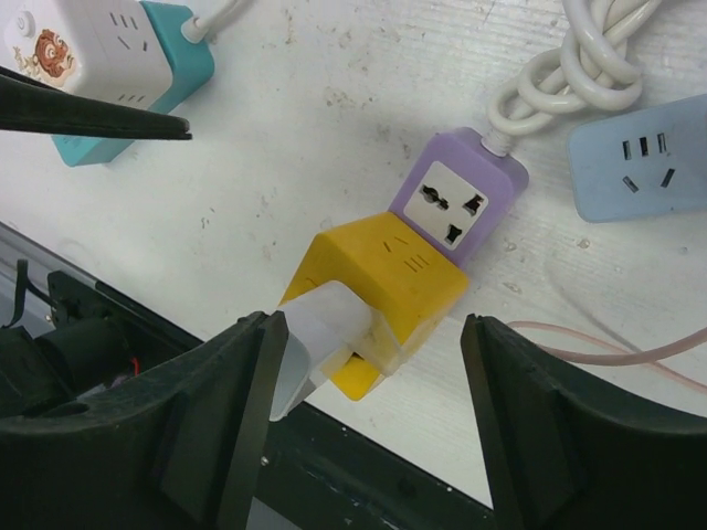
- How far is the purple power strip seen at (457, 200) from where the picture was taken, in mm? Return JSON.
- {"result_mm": 231}
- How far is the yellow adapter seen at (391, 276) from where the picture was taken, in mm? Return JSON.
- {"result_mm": 206}
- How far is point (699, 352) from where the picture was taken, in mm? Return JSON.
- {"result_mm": 222}
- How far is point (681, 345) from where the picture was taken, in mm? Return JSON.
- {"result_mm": 221}
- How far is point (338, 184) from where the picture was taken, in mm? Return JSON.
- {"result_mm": 299}
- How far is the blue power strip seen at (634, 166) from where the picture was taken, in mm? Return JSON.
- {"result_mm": 190}
